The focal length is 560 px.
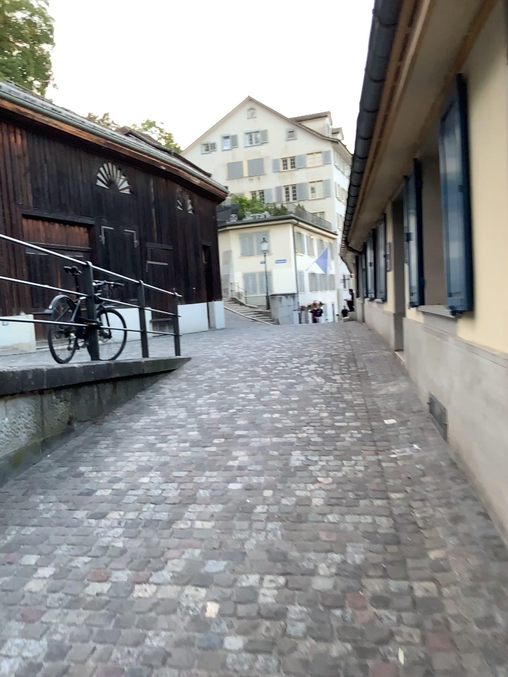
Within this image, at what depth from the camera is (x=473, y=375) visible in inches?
120

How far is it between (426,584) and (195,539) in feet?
3.72

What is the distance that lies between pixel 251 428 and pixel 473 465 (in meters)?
2.04

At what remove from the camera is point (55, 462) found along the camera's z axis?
4102 mm

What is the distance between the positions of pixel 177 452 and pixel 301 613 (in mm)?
2112

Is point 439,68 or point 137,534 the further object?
point 439,68

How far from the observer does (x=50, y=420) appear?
14.6 feet

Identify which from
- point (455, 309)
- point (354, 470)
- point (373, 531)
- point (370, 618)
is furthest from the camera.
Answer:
point (354, 470)

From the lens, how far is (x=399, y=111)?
3.93 m

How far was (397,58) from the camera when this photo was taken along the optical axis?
3.15 metres

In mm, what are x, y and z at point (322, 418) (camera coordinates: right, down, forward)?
(613, 761, 4949)

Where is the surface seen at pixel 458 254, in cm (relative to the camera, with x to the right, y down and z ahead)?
(112, -42, 308)

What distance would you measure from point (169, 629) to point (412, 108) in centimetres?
342

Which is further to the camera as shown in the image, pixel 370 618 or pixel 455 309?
pixel 455 309

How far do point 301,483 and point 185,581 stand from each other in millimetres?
1169

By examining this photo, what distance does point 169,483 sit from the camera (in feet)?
11.8

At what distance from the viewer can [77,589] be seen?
2480mm

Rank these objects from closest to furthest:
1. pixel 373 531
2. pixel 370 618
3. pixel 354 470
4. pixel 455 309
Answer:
pixel 370 618 → pixel 373 531 → pixel 455 309 → pixel 354 470

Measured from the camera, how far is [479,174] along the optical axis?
2.75 m

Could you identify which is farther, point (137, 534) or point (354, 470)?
point (354, 470)

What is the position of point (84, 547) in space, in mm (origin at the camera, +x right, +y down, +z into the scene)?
(-851, 1095, 2855)

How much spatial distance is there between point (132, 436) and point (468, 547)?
112 inches

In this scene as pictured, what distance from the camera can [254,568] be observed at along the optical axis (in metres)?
2.57
